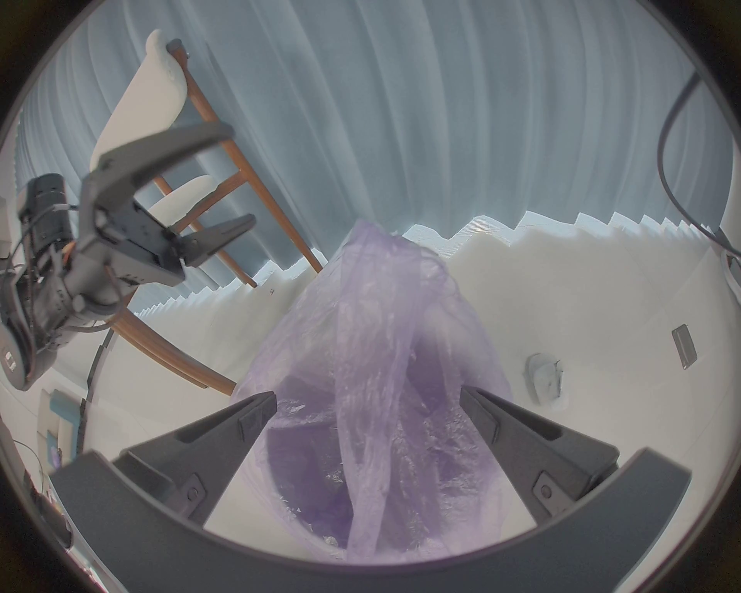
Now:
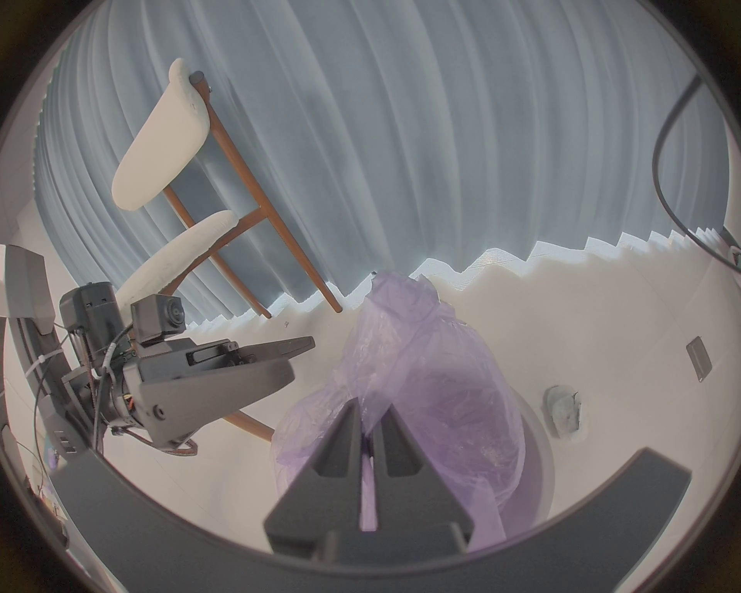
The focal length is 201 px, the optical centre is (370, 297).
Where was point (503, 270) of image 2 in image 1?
[491, 238]
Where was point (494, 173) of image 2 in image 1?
[486, 138]
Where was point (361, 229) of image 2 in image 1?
[346, 192]
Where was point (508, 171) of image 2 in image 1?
[500, 137]
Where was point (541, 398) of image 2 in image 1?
[523, 364]
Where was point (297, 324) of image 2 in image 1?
[282, 291]
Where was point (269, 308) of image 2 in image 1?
[254, 277]
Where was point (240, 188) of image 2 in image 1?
[220, 154]
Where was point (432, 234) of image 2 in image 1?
[419, 198]
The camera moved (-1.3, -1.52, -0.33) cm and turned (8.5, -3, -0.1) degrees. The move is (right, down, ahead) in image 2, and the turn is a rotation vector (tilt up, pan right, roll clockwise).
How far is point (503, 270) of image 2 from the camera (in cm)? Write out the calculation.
In image 1: (491, 238)
Lens distortion: too large to triangulate
Depth ≈ 57.2 cm
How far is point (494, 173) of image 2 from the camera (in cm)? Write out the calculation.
In image 1: (486, 138)
Lens distortion: too large to triangulate
Depth ≈ 42.6 cm
